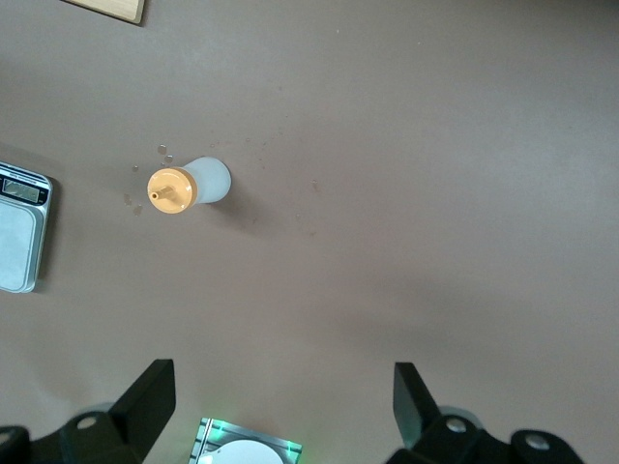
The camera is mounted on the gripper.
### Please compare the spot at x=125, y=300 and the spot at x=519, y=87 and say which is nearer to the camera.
The spot at x=519, y=87 is closer to the camera.

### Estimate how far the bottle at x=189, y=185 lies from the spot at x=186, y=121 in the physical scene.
That's roughly 18.9 centimetres.

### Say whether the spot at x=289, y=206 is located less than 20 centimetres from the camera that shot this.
no

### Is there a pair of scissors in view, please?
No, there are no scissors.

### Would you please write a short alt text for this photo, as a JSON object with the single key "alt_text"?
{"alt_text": "A view from above of a plain greyish surface with a small container, a silver device with a display at the left edge, and black gripper parts along the bottom."}

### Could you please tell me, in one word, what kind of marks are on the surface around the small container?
Droplets

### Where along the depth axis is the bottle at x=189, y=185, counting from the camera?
I'd estimate 43.3 centimetres.

